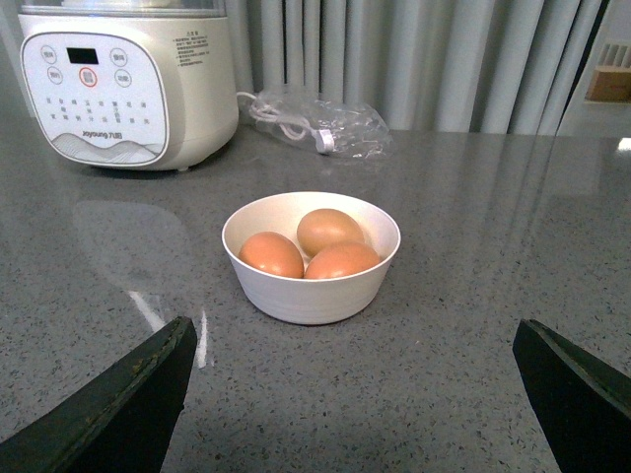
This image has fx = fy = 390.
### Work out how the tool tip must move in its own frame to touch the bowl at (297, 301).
1.9 cm to the left; 7.7 cm down; 10.8 cm forward

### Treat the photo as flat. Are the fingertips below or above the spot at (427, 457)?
Above

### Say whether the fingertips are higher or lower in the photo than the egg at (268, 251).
Lower

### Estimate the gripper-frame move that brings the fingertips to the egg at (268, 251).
3.9 cm to the left; 6.3 cm down; 14.0 cm forward

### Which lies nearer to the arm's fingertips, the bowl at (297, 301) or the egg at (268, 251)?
The bowl

